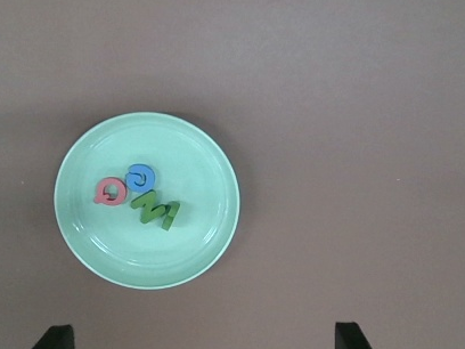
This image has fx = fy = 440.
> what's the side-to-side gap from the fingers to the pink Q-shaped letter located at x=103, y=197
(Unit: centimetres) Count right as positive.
-13.1
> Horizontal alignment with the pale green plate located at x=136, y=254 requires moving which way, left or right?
left
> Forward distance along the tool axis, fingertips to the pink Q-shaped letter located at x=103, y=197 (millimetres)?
326
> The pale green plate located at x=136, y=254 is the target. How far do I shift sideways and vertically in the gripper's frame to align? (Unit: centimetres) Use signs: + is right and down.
(-9.8, 7.6)
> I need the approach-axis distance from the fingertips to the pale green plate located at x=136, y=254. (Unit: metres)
0.337
